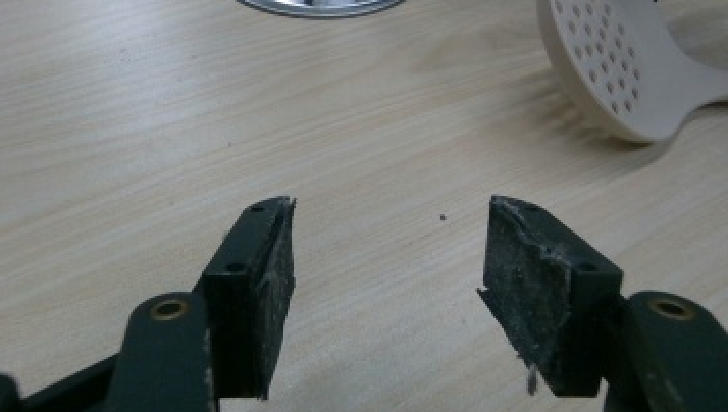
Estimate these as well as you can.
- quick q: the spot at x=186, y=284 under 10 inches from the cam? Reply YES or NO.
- YES
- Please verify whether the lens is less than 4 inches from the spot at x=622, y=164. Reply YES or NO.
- NO
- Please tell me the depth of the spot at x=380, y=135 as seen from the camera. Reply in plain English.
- The distance from the camera to the spot at x=380, y=135 comes out to 8.7 inches.
